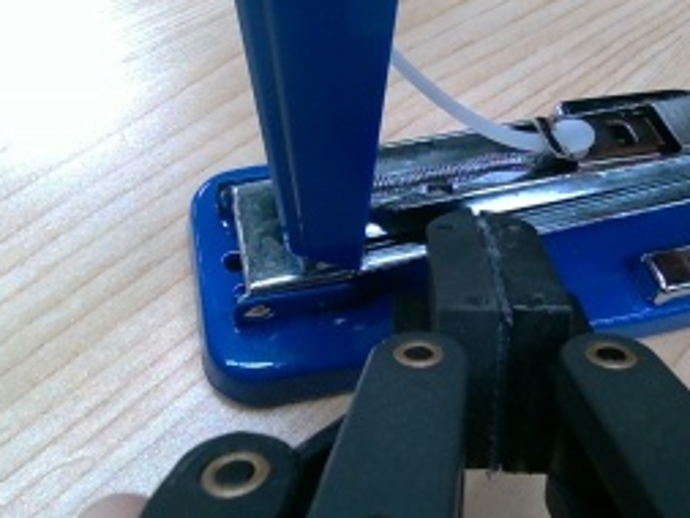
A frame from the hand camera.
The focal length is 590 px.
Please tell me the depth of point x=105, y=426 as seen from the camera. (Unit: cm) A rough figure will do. Approximately 11 centimetres.
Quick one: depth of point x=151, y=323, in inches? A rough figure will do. Approximately 5 inches.
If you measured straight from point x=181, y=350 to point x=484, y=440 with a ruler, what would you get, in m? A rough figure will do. Approximately 0.07 metres.
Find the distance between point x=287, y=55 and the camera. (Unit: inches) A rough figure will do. Approximately 3 inches.
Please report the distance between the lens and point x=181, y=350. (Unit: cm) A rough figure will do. Approximately 12 centimetres.
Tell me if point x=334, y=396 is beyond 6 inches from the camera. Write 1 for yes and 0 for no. 0
